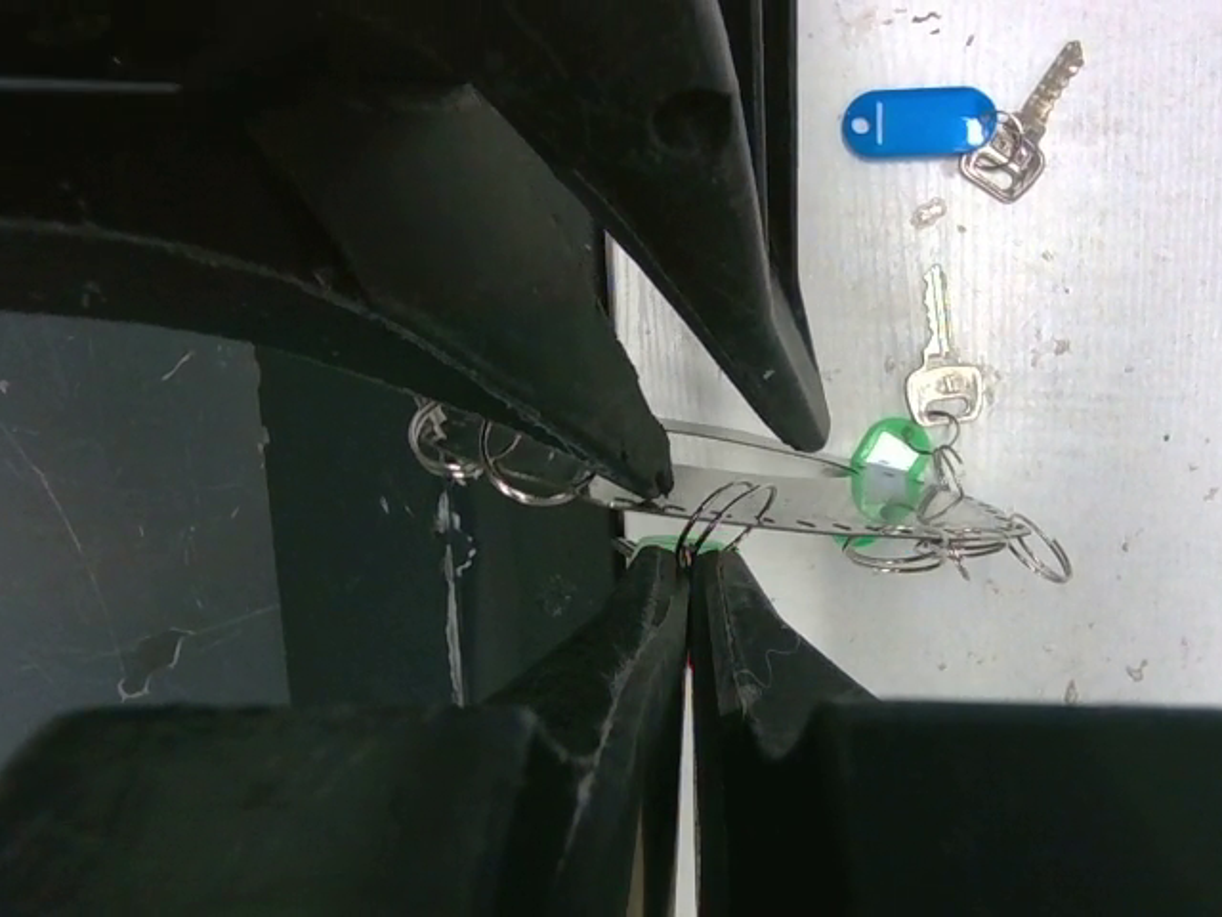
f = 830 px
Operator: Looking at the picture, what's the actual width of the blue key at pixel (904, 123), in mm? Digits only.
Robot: 22
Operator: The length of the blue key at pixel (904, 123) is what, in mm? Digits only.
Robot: 49
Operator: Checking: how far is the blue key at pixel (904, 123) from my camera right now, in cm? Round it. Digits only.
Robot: 27
